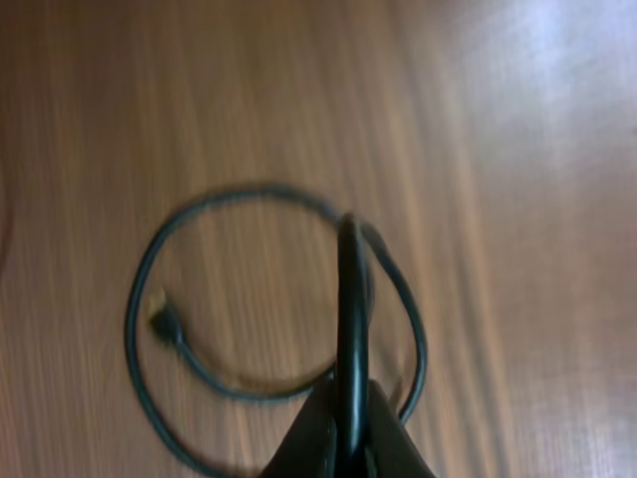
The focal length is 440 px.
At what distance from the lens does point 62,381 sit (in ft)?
0.83

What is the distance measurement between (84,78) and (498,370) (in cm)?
28.3

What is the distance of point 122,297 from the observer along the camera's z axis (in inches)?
9.89

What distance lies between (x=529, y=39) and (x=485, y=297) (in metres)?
0.14

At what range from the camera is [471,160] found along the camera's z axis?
235mm

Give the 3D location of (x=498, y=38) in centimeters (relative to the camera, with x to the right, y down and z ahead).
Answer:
(10.0, -11.2, 23.6)

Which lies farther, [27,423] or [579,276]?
[27,423]

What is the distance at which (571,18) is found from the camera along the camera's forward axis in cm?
23.2

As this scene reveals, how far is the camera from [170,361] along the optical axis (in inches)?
9.76

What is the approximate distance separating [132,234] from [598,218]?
25.8 centimetres

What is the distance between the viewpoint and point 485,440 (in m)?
0.23

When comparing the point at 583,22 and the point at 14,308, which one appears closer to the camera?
the point at 583,22

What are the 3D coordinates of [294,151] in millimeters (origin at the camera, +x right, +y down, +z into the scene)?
(-12, -48, 244)

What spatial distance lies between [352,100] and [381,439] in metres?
0.21

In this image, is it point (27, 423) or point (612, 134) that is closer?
point (612, 134)

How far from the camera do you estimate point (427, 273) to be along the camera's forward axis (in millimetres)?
236

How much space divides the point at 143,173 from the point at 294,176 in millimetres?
85

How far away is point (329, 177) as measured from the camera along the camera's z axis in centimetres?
24.2

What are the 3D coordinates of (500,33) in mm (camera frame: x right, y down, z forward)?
(101, -115, 236)

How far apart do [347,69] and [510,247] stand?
0.13 meters

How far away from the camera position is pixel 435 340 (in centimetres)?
23.5
